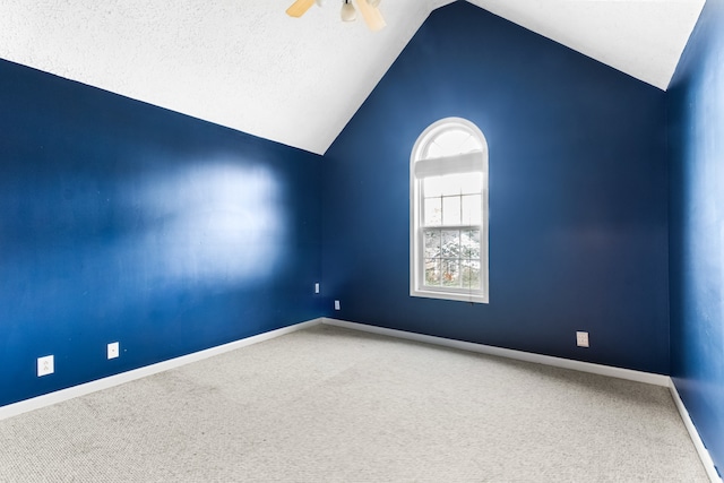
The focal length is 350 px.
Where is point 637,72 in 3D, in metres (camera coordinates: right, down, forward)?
(2.07, -1.27, 2.66)

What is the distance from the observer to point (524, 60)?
326cm

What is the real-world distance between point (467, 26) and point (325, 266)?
3.17 metres

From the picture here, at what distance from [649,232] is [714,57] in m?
1.52

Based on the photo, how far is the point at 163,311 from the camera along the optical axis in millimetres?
3127

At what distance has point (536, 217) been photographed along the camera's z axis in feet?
10.6

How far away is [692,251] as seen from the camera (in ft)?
6.49

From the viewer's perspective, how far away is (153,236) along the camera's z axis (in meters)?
3.05

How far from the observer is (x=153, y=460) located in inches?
71.7

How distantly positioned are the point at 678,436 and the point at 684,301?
2.55ft

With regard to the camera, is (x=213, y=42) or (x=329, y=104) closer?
(x=213, y=42)

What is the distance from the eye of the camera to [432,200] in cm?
397

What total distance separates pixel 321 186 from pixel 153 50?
2443 mm

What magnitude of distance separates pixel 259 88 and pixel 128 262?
77.5 inches

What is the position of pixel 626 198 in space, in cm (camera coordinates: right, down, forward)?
(209, -34, 281)

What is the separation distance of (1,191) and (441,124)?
3620mm

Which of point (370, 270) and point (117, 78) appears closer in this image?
point (117, 78)

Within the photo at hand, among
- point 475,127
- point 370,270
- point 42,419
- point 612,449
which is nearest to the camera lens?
point 612,449

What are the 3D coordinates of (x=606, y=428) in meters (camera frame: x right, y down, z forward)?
(1.45, 1.11, 2.10)

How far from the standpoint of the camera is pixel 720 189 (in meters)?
1.53

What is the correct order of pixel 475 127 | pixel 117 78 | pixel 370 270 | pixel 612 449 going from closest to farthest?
pixel 612 449
pixel 117 78
pixel 475 127
pixel 370 270

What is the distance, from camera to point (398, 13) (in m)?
3.47
